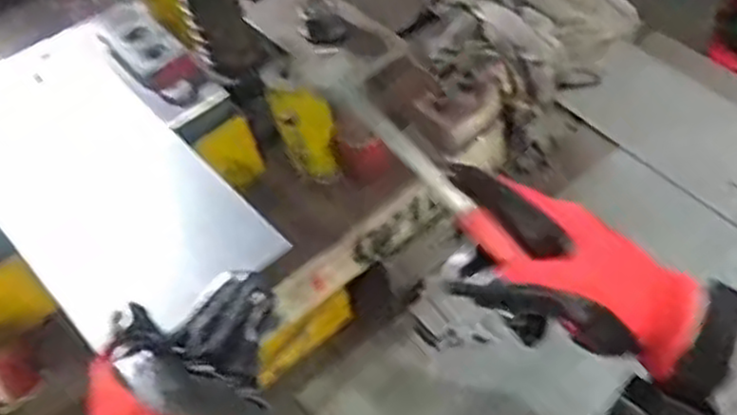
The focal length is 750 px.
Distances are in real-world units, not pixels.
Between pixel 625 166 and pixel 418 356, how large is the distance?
28.9 centimetres

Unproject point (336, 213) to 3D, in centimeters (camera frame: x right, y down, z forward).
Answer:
(-2.3, 0.5, 57.7)

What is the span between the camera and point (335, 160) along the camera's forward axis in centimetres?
59.9

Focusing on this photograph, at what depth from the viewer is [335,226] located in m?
0.567

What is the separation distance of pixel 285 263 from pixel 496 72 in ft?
0.763

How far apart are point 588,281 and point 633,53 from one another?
530mm

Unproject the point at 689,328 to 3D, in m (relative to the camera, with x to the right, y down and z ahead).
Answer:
(0.169, 0.064, 0.378)

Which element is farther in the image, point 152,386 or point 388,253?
point 388,253

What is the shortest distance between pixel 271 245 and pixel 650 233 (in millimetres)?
390

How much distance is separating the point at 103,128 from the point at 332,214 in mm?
171

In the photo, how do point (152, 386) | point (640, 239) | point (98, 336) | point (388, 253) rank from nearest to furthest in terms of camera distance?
point (152, 386) → point (98, 336) → point (388, 253) → point (640, 239)

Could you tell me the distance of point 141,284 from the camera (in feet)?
1.546

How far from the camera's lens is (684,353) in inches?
14.93

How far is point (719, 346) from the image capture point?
0.377m

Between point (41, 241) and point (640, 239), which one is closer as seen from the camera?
point (41, 241)

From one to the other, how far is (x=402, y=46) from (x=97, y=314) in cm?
34.8

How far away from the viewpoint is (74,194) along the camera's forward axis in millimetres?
525

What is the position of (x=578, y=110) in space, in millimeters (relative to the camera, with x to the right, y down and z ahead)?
(227, -105, 792)

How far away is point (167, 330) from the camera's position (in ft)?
1.457

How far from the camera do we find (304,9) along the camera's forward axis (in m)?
0.672

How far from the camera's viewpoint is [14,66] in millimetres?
617

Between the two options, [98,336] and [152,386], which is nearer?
[152,386]

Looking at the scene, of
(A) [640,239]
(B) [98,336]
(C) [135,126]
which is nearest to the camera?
(B) [98,336]
